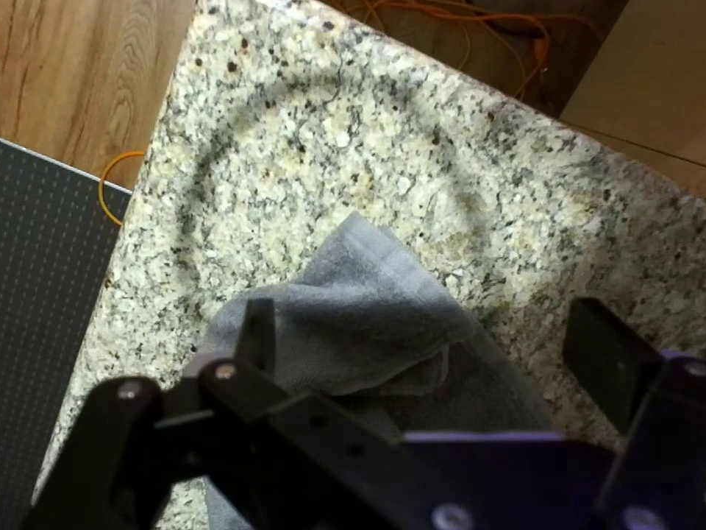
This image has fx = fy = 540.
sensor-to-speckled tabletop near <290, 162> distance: 39.9 cm.
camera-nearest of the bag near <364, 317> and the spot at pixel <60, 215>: The bag near <364, 317>.
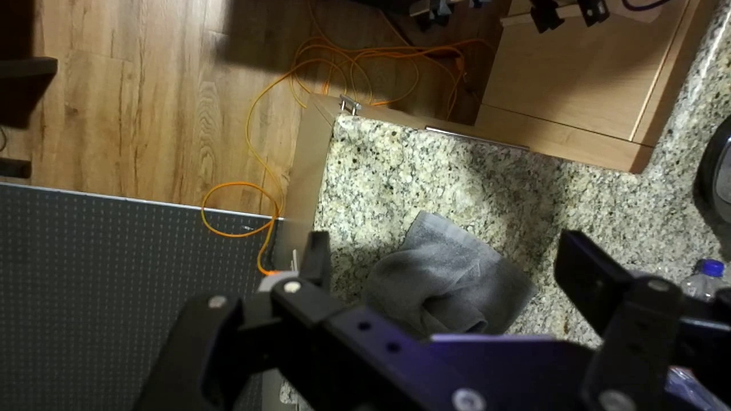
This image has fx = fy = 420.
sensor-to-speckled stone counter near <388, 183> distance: 63.4 cm.
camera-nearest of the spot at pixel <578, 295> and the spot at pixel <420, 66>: The spot at pixel <578, 295>.
